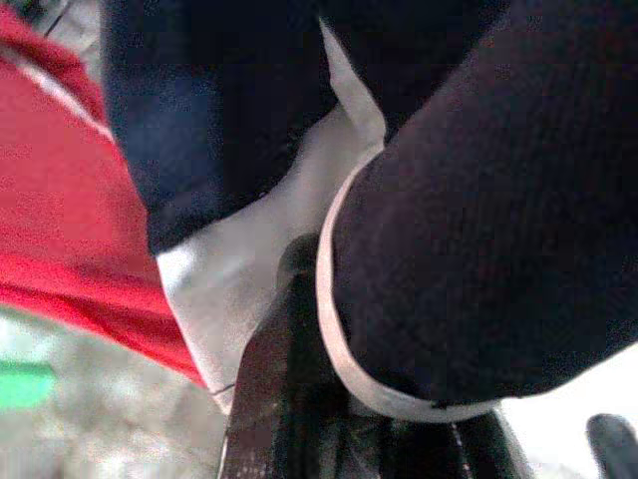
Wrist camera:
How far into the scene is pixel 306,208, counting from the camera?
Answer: 9.4 centimeters
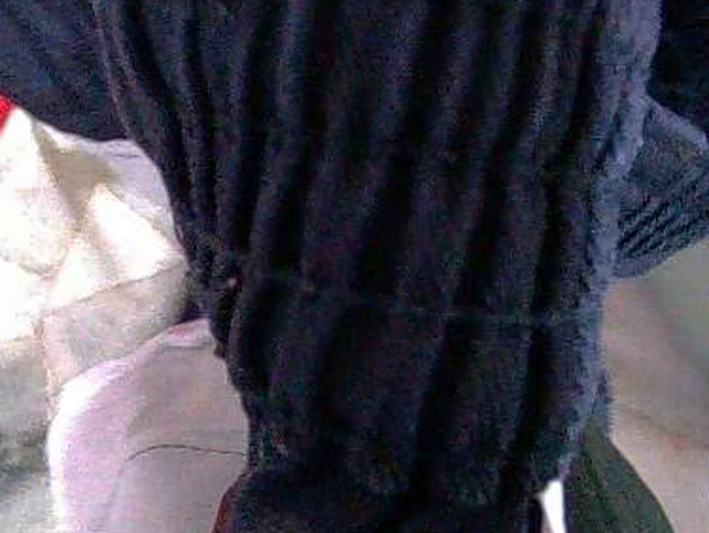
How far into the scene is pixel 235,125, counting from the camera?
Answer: 6.1 centimeters
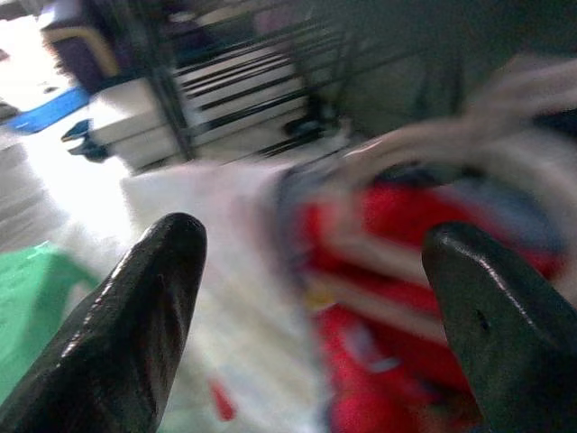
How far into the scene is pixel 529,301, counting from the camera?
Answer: 6.4 centimeters
